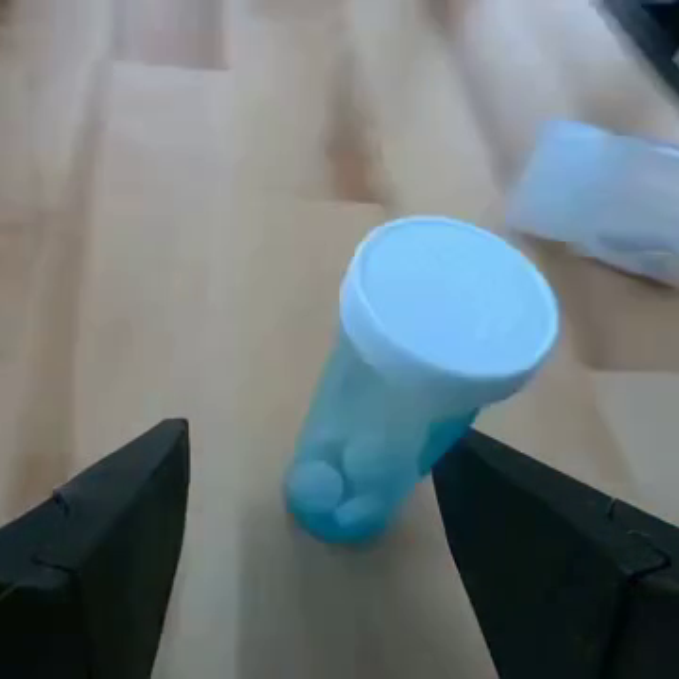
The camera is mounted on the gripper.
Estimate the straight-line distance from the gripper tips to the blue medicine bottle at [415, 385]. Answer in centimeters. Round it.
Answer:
The gap is 4 cm.
